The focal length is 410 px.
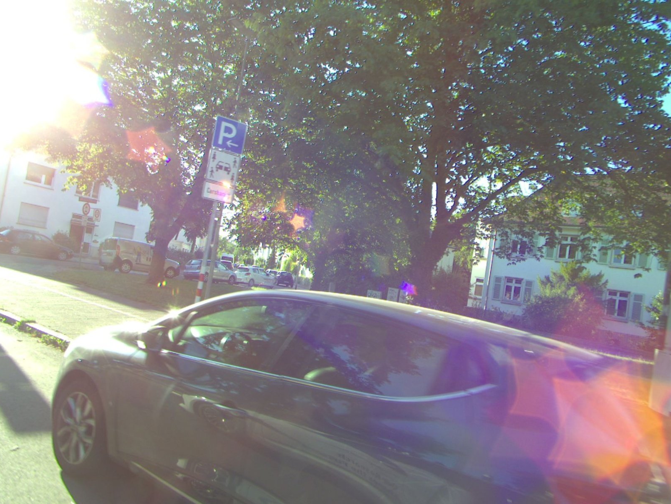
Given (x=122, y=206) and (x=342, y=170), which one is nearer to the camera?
(x=342, y=170)

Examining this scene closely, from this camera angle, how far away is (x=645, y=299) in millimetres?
26239

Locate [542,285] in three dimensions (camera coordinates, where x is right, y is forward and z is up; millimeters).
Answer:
(14191, 28373, -2239)

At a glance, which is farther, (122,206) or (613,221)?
(122,206)

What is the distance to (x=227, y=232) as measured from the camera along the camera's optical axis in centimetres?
2614

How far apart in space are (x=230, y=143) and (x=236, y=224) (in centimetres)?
2048

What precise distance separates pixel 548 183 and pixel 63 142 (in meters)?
12.8

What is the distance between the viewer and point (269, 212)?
21.5m

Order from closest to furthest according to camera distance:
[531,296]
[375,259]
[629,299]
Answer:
[375,259]
[629,299]
[531,296]

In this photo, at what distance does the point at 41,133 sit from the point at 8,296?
6.34 m

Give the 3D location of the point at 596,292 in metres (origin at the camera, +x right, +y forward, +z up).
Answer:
(17.37, 27.59, -2.64)

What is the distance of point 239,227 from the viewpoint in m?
22.7

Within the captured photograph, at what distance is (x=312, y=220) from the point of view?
16.9m

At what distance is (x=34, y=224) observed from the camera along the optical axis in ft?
96.5

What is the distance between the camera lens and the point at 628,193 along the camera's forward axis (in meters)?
10.7

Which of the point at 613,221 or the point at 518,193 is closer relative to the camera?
the point at 613,221

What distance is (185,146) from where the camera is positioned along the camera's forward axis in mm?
14935

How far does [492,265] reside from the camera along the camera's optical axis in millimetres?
31517

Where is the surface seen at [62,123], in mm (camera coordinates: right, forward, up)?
(-9032, 13755, 4080)

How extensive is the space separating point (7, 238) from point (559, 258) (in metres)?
35.0

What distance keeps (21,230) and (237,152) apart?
30855 mm

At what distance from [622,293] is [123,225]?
3963 centimetres

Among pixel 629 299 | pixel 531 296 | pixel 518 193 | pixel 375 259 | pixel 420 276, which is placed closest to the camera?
pixel 420 276
